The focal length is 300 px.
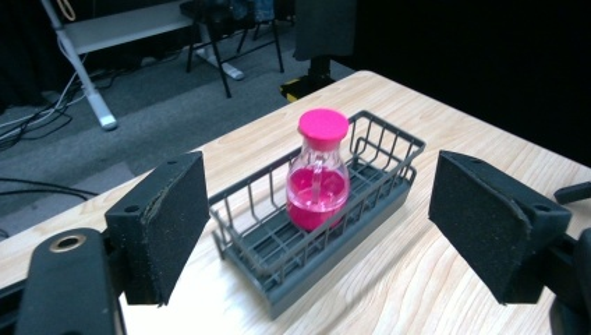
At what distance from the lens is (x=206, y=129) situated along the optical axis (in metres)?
1.549

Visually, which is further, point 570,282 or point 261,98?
point 261,98

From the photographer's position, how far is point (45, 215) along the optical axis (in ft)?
3.883

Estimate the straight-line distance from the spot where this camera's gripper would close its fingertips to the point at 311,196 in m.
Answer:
0.173

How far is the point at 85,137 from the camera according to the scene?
1.514m

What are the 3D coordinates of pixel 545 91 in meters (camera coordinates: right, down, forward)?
(0.768, -0.234, 0.922)

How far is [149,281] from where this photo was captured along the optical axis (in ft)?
0.233

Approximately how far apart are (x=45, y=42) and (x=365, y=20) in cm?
173.1

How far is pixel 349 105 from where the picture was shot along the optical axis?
579 millimetres

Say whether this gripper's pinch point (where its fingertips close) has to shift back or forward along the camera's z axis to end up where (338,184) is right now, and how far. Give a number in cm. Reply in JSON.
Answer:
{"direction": "forward", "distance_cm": 17.1}

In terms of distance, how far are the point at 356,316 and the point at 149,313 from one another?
0.681 ft

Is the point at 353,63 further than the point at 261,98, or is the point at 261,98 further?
the point at 261,98

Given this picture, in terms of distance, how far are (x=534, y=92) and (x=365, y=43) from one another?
28.59 inches

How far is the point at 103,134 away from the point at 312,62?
1142 mm

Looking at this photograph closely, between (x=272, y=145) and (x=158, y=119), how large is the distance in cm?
133.9

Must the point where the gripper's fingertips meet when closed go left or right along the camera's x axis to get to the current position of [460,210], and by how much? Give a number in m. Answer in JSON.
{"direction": "right", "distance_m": 0.039}

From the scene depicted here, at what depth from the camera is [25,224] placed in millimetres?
1157

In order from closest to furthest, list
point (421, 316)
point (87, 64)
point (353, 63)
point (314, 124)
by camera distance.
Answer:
point (314, 124)
point (421, 316)
point (353, 63)
point (87, 64)

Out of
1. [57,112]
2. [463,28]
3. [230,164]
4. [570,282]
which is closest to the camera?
[570,282]

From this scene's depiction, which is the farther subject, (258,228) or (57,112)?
(57,112)

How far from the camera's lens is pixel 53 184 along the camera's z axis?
1.260 meters

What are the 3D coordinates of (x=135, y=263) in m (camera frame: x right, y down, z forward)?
(-0.037, 0.022, 0.070)

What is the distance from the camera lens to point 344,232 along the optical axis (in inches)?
12.86

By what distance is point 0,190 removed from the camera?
4.216 ft

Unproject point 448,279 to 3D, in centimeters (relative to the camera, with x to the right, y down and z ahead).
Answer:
(16.7, 12.3, 32.9)

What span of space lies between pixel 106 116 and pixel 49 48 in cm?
58.3

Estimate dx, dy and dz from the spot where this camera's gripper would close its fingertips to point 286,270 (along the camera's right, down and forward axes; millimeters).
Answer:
(-19, 98, 184)
